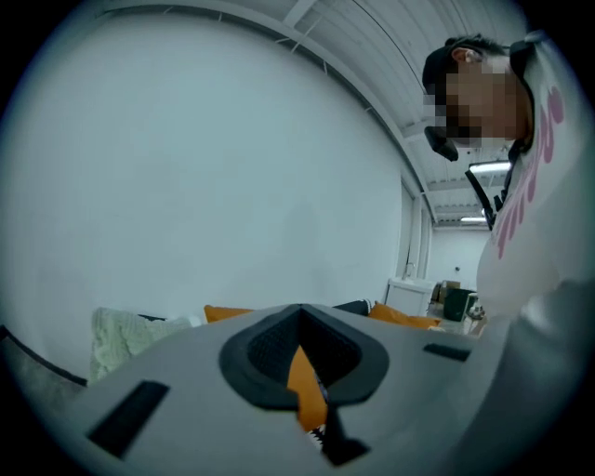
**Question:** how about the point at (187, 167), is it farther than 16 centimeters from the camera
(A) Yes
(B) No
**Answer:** (A) Yes

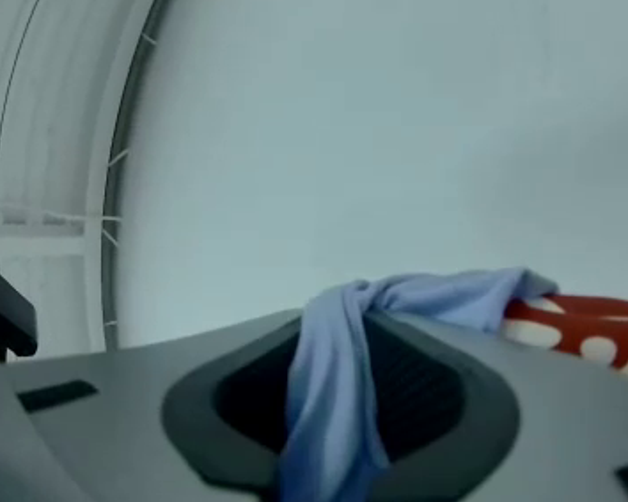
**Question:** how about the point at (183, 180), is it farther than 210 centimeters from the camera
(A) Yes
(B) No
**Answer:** (B) No

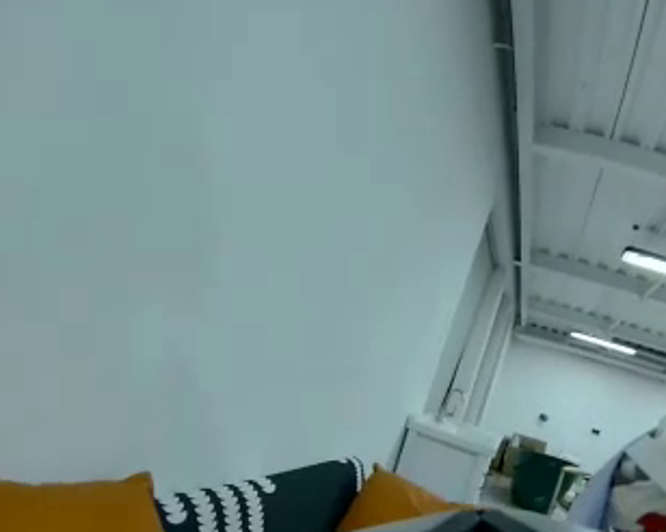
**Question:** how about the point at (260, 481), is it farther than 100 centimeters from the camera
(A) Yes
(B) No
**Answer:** (B) No

